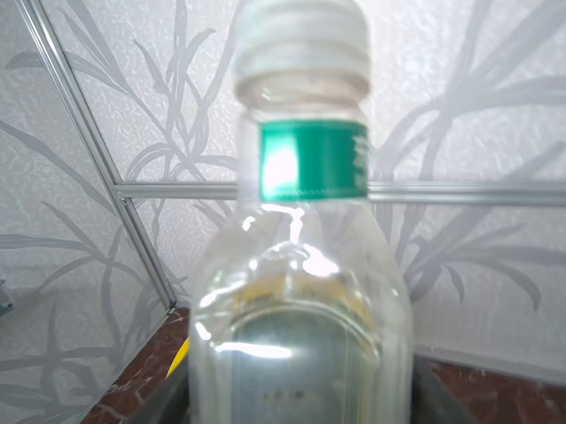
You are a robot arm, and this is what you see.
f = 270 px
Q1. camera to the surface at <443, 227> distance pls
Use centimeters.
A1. Measured from the camera, the surface at <443, 227> is 48.7 cm away.

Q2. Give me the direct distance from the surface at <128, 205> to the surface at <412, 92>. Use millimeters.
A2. The estimated distance from the surface at <412, 92> to the surface at <128, 205> is 743 mm.

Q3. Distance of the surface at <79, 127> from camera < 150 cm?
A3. Yep.

